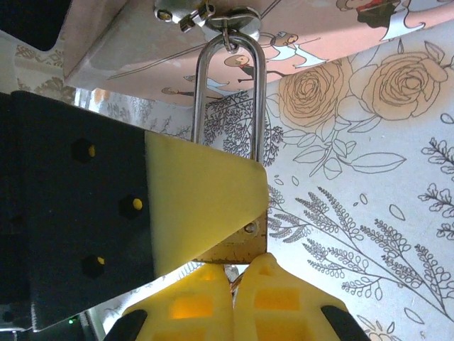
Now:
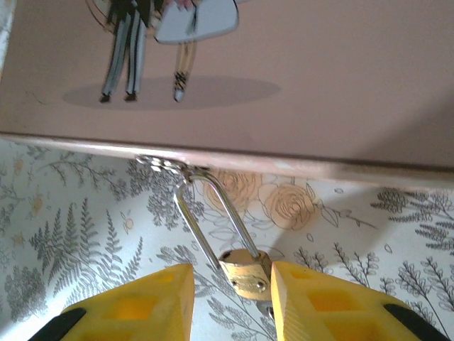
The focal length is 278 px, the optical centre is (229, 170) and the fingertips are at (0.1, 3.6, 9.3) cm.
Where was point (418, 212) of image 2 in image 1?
out of view
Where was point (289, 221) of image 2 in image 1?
[404, 107]
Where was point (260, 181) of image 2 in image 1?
[350, 69]
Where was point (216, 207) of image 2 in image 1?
[297, 125]
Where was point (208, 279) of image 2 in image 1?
[301, 217]
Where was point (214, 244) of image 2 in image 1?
[302, 171]
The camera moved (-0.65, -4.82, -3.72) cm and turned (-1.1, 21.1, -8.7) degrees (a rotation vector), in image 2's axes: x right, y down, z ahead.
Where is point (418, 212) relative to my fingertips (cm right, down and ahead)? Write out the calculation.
Same point in image 1: out of view, so can't triangulate
Depth ~ 13.1 cm
Right of the camera ~ 9.1 cm
Down from the camera ~ 2.0 cm
Offset = (right, down, depth) - fingertips = (9.1, 2.0, 13.1) - (0.1, 3.6, 9.3) = (9.0, -1.6, 3.8) cm
Between the fingers? no
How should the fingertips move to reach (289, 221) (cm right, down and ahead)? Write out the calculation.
Same point in image 1: (404, 107)
Lens distortion: small
With the camera's turn undone = (404, 107) rotated by (1.1, -21.1, 8.7) degrees = (291, 127)
Disparity in y = 127 - 221 = -94 px
Pixels from centre = 127 - 170 = -43 px
Depth = (focal length * move down - pixels from centre * move ahead) / disparity = (278 * (-4.82) - (-43) * (-3.72)) / (-94) = (-1339.96 - 159.96) / (-94) = -1499.92 / (-94) = 16.0 cm
Right of the camera = (x - centre x) * depth / focal length = (289 - 229) * 16.0 / 278 = 3.5 cm
Down from the camera = (y - centre y) * depth / focal length = (221 - 170) * 16.0 / 278 = 2.9 cm
Offset = (right, down, depth) - fingertips = (3.5, 2.9, 16.0) - (0.1, 3.6, 9.3) = (3.4, -0.7, 6.7) cm
Between the fingers? no
